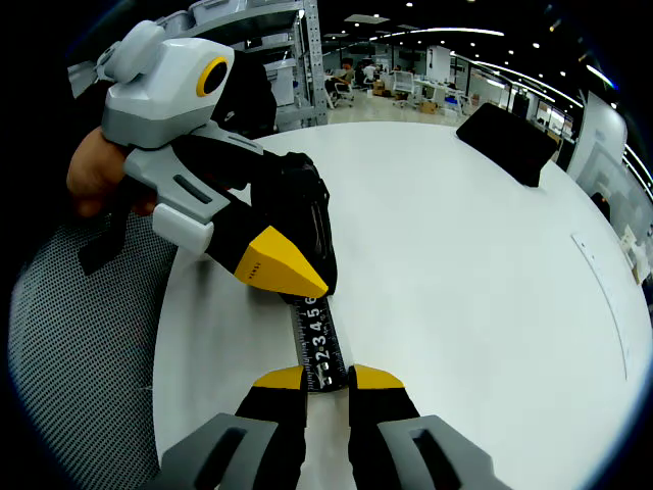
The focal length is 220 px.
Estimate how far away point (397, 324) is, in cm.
14.6
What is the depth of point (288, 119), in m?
0.764
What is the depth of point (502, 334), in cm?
12.6
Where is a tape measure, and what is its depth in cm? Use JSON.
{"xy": [318, 347], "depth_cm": 11.6}
